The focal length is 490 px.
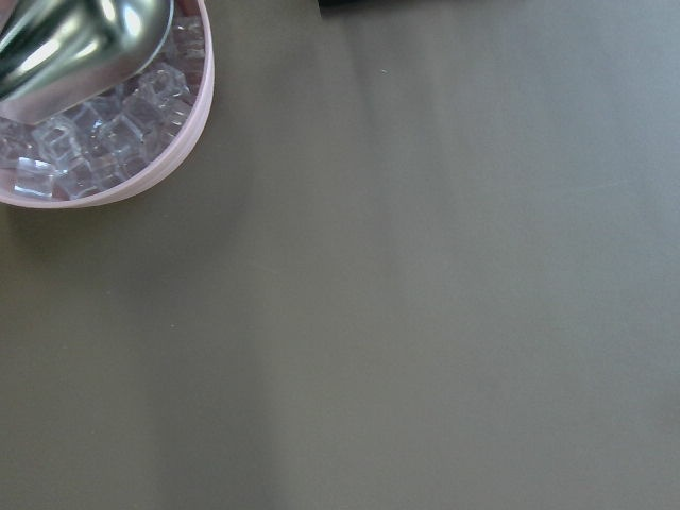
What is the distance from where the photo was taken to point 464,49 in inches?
15.96

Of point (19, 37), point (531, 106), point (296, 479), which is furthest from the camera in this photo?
point (531, 106)

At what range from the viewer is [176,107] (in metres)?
0.331

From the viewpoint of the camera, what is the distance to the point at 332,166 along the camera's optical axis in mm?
397

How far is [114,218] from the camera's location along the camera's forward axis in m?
0.394

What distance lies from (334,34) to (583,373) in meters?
0.337

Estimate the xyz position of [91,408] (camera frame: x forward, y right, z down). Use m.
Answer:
(0.380, -0.193, 0.120)

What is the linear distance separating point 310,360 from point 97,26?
269 mm

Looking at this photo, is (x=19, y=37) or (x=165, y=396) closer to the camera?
(x=19, y=37)

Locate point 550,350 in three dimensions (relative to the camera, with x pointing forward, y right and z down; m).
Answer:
(0.383, 0.163, 0.075)

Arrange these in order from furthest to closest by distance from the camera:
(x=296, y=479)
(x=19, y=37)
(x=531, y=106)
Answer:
1. (x=531, y=106)
2. (x=296, y=479)
3. (x=19, y=37)

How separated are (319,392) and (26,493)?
23.7 centimetres

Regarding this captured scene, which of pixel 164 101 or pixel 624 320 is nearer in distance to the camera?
pixel 164 101

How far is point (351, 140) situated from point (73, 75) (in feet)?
0.655

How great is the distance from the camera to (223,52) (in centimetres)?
40.5

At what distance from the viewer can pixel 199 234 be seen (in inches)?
15.44

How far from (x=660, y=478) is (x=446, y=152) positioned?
0.986 ft

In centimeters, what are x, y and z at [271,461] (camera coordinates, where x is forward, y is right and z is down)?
(37.6, -5.3, 15.9)

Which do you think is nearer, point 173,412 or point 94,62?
point 94,62

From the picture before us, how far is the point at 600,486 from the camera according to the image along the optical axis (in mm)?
373

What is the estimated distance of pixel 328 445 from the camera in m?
0.377

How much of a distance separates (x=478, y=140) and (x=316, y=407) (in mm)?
248

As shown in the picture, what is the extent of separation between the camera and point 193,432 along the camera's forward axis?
37.8 cm
